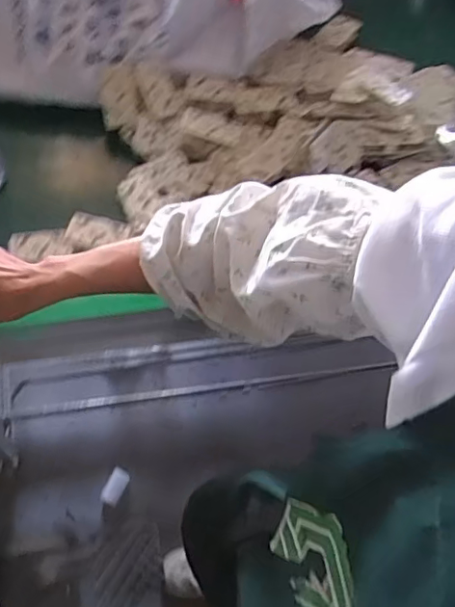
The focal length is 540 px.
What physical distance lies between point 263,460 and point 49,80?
1.048 metres

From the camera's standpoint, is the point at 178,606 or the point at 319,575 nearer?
the point at 319,575

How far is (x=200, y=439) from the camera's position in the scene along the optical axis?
54.37 inches

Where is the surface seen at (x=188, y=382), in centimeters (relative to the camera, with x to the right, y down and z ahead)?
(-11.1, 20.9, 140.6)

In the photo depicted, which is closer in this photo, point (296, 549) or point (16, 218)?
point (296, 549)

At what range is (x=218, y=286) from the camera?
443mm

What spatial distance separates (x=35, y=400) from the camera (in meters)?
1.259

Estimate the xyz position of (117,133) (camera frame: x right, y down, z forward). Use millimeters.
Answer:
(-159, -238, 750)

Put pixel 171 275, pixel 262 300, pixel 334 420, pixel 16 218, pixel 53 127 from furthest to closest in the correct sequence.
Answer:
pixel 334 420 → pixel 16 218 → pixel 53 127 → pixel 171 275 → pixel 262 300

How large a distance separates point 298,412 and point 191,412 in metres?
0.266

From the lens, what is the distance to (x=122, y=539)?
113.7 cm

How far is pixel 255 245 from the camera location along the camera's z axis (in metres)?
0.411

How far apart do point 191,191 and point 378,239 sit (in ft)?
1.477

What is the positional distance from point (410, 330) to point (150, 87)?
596 mm

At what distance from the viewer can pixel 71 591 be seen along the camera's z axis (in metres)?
1.238

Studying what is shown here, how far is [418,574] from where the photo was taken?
0.246m

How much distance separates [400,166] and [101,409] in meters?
0.854

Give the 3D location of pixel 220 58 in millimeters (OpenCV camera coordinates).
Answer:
(-19, -381, 865)

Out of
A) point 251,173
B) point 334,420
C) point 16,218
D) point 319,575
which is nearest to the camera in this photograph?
point 319,575

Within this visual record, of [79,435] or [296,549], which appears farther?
[79,435]

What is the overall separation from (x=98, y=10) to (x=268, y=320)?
1.924 feet

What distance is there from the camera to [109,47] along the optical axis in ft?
2.521

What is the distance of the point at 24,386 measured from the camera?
4.163 ft
